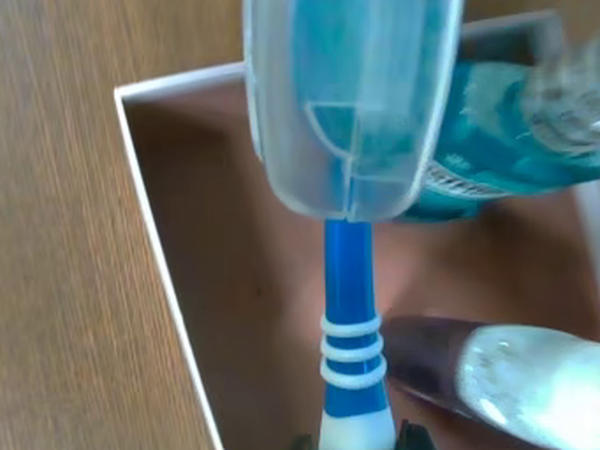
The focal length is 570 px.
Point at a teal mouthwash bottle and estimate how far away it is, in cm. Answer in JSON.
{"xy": [537, 120], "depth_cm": 18.5}
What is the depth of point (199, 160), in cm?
29.4
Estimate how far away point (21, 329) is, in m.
0.266
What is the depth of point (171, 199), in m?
0.289
